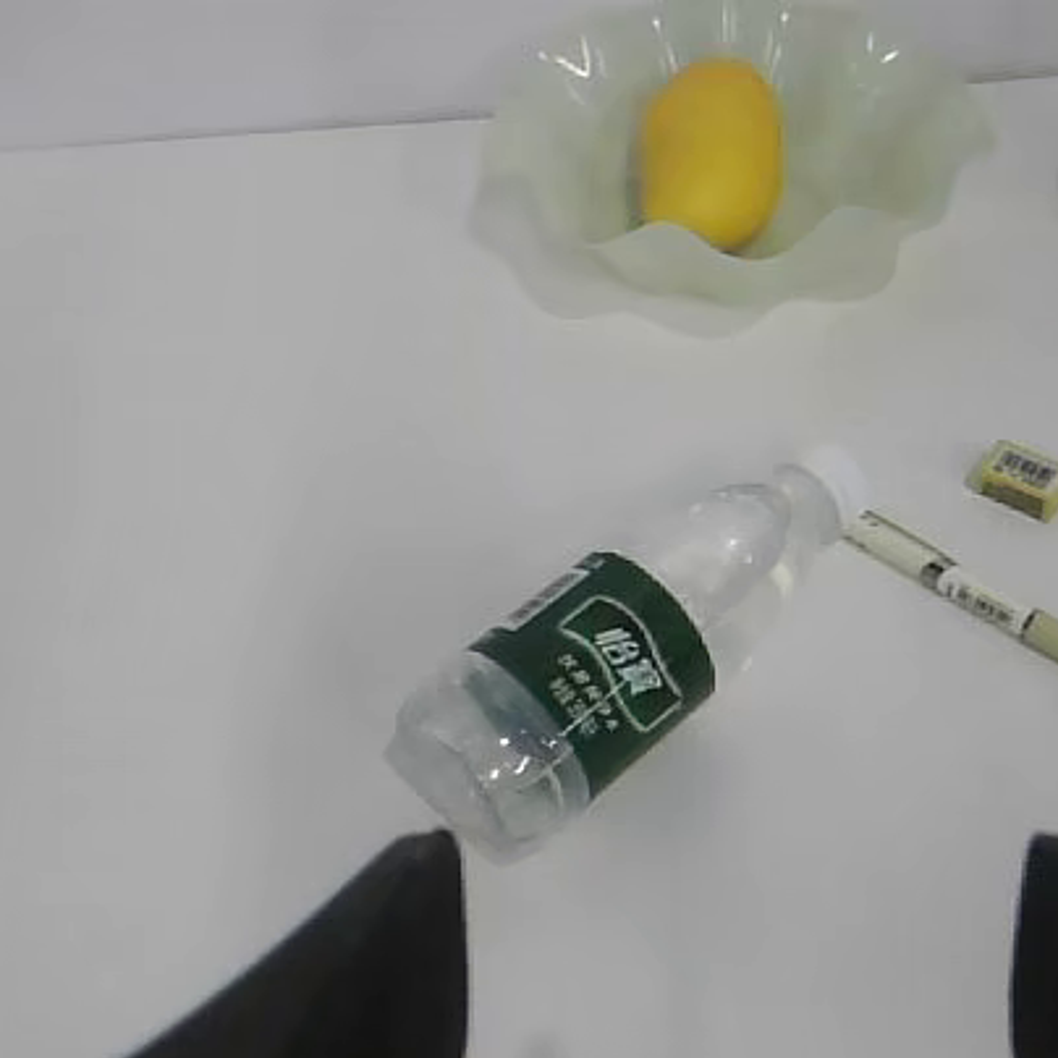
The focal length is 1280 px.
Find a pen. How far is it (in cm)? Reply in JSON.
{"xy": [904, 551], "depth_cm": 46.0}
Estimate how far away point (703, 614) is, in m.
0.435
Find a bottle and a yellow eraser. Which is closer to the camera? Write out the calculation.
Bottle: at (572, 687), depth ≈ 36.2 cm
Yellow eraser: at (1020, 477), depth ≈ 47.7 cm
Compare the depths: 36.2 < 47.7
Closer to the camera: bottle
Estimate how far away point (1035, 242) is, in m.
0.591
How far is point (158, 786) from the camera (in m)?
0.403
